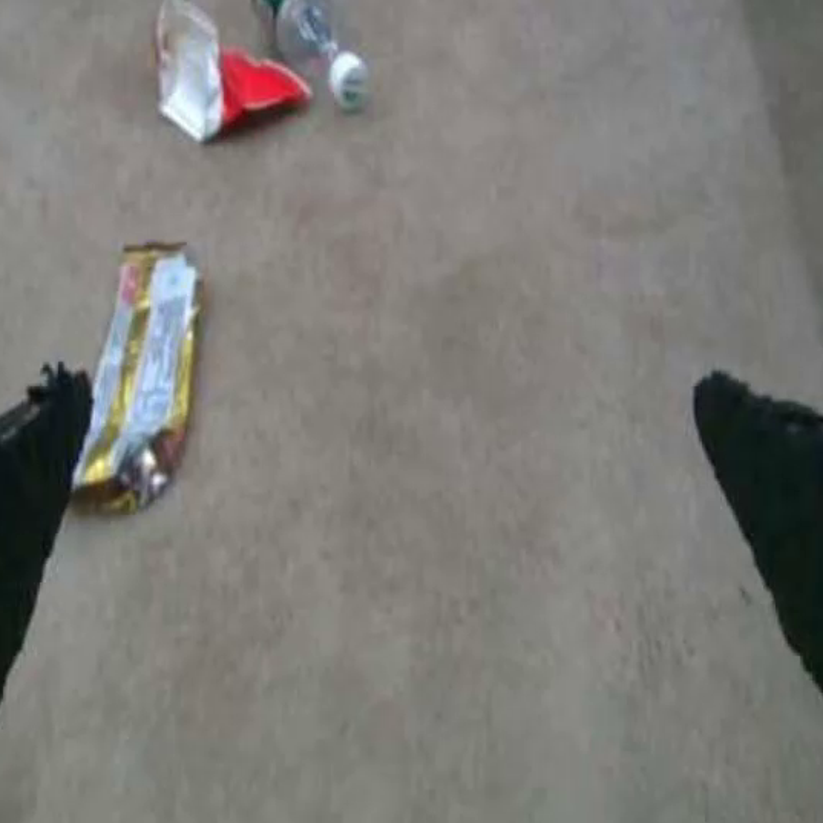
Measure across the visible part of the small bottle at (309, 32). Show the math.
Physical size ≈ 5.5 cm
Opposite edges: (278, 50), (334, 19)
Apparent size = √((334 - 278)² + (50 - 19)²) = 64 px
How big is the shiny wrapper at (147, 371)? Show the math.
Physical size ≈ 18.1 cm
Opposite edges: (117, 513), (174, 246)
Apparent size = √((174 - 117)² + (513 - 246)²) = 273 px
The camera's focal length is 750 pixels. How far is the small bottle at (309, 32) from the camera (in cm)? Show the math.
Depth = focal length · physical size / apparent size = 750 · 5.5 / 64 = 64.5 cm
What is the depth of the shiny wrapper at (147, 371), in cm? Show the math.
Depth = focal length · physical size / apparent size = 750 · 18.1 / 273 = 49.7 cm
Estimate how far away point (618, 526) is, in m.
0.415
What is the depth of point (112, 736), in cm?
37.7
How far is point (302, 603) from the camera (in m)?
0.408
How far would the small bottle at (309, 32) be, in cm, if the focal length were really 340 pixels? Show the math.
Depth = focal length · physical size / apparent size = 340 · 5.5 / 64 = 29.2 cm
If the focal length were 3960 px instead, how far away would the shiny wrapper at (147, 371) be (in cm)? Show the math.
Depth = focal length · physical size / apparent size = 3960 · 18.1 / 273 = 262.5 cm
